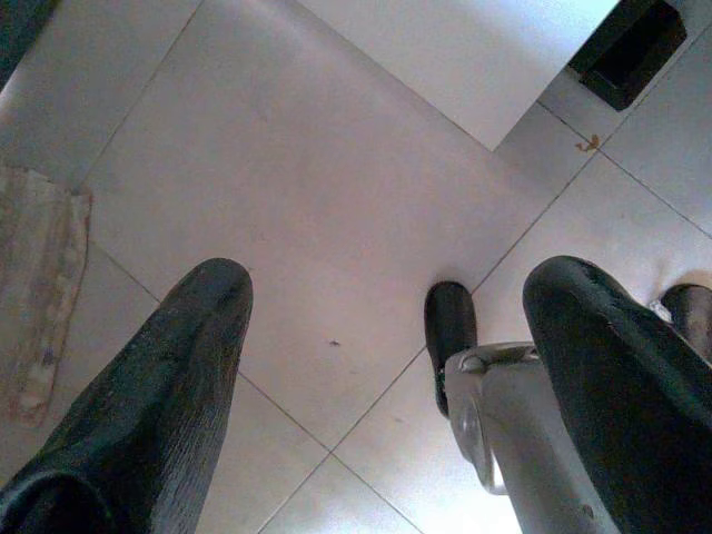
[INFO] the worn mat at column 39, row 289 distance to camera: 71 centimeters
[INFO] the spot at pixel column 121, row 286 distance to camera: 70 centimeters
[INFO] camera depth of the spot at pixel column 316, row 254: 65 centimeters
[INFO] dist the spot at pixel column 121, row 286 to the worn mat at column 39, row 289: 13 centimeters
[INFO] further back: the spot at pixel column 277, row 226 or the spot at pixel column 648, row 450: The spot at pixel column 277, row 226
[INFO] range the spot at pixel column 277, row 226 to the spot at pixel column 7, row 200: 44 centimeters
